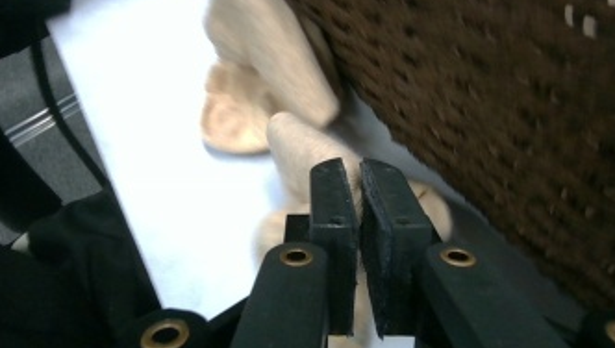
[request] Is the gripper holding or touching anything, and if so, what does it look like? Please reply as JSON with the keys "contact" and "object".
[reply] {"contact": true, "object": "soft-looking beige item"}
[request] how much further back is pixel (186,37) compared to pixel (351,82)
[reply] 6.6 centimetres.
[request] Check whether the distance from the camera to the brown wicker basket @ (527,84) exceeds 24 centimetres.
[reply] nope
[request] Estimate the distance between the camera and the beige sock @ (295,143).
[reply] I'd say 15.1 centimetres.
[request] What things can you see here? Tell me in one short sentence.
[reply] I can see a black gripper, several beige sock-like items, a brown woven basket and a white surface.
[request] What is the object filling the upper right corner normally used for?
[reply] Storing or carrying things
